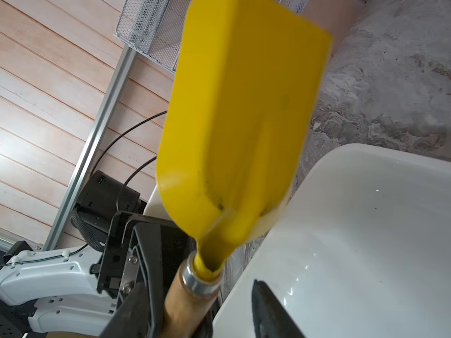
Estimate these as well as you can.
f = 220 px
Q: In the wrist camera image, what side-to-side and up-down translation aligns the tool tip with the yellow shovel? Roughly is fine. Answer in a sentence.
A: The gripper is lined up with the yellow shovel once it moves 13 millimeters right and 87 millimeters up.
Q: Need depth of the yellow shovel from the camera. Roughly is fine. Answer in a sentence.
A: The distance between the lens and the yellow shovel is 59 millimeters.
